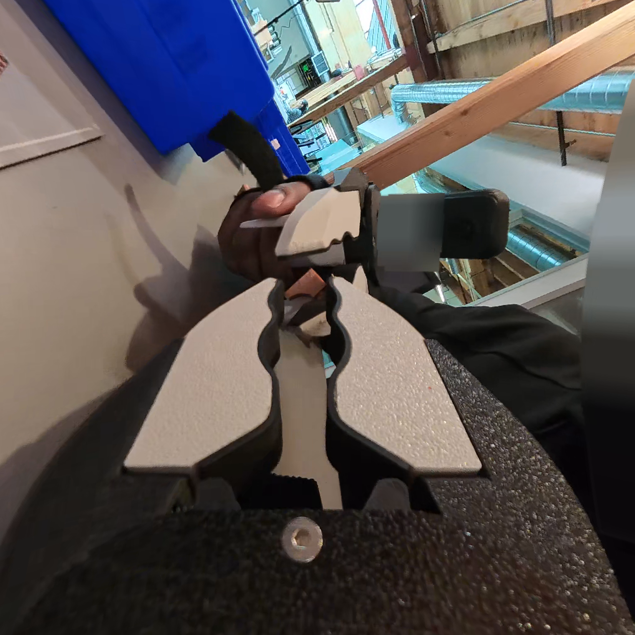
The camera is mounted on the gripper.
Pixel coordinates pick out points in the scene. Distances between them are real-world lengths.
d(the spot at pixel x=248, y=246, the spot at pixel x=103, y=108)	13 cm
extra camera distance the spot at pixel x=248, y=246 compared to the spot at pixel x=59, y=384	12 cm
Euclidean distance the spot at pixel x=197, y=172 to the spot at pixel x=59, y=384	27 cm
spatial distance the spot at pixel x=408, y=459 to the spot at pixel x=453, y=442	1 cm
camera-to-spot at pixel x=408, y=459 distance	6 cm
farthest of the spot at pixel x=399, y=409 and the spot at pixel x=197, y=172	the spot at pixel x=197, y=172
